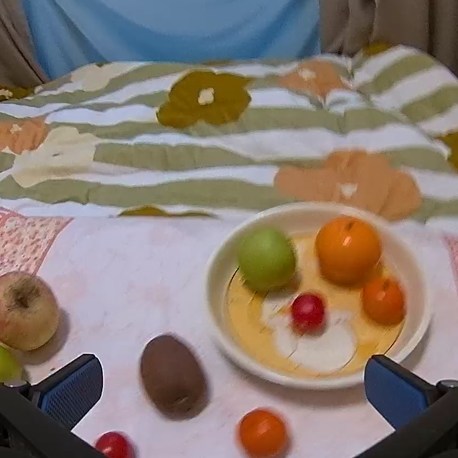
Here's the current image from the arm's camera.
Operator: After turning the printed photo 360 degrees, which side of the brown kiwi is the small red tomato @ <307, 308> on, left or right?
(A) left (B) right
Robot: (B)
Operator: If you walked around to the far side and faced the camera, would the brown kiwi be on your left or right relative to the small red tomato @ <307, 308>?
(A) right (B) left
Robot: (A)
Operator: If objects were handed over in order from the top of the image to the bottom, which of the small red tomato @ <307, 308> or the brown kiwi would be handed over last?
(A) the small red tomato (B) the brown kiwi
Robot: (B)
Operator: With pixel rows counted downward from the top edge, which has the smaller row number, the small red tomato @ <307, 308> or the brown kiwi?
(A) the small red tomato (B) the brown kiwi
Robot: (A)
